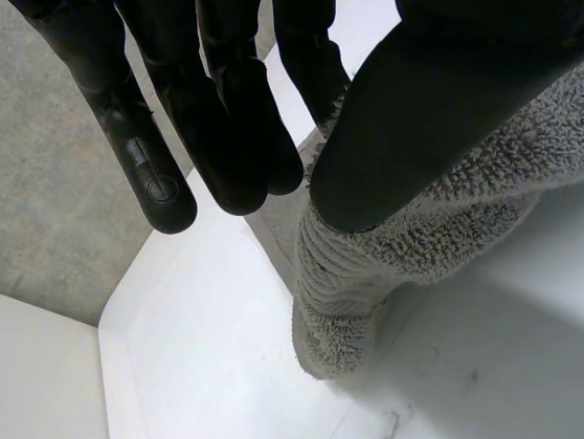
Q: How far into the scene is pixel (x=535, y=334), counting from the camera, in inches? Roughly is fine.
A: The camera sees pixel (x=535, y=334) at a depth of 8 in.
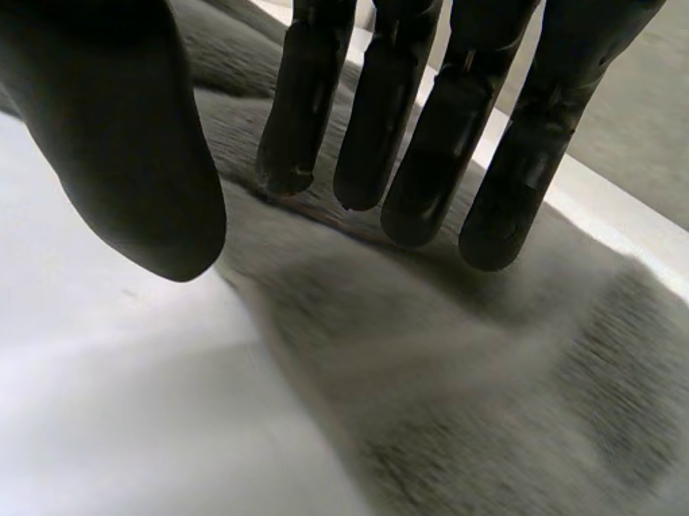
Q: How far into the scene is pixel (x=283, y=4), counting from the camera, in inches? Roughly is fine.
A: The camera sees pixel (x=283, y=4) at a depth of 29 in.
